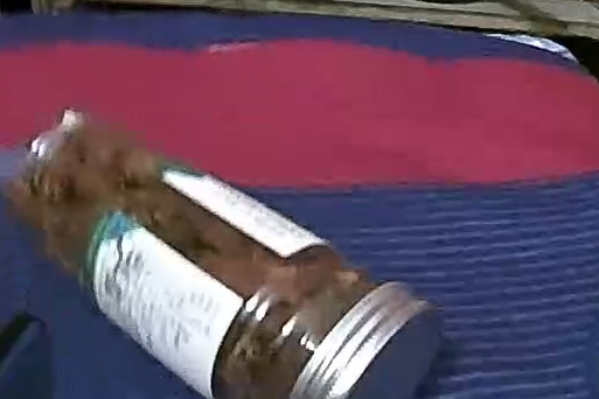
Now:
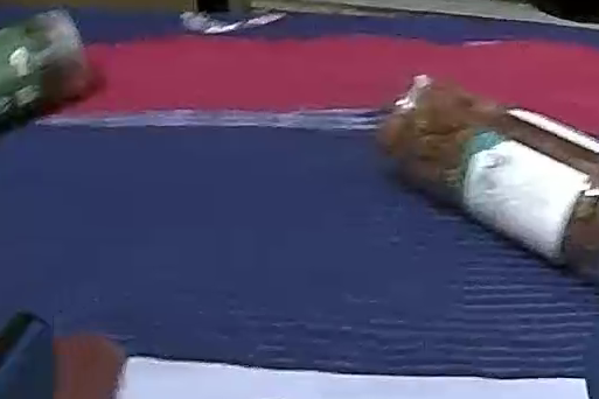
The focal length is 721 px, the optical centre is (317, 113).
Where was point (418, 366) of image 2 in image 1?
out of view
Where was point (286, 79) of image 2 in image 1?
out of view
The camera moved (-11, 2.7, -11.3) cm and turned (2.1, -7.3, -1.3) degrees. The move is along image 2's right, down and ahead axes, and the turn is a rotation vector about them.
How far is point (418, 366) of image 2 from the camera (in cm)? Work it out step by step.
In image 1: out of view, so can't triangulate
Estimated depth ≈ 26.8 cm
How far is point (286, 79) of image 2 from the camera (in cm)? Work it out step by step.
In image 1: out of view, so can't triangulate
Estimated depth ≈ 45.5 cm
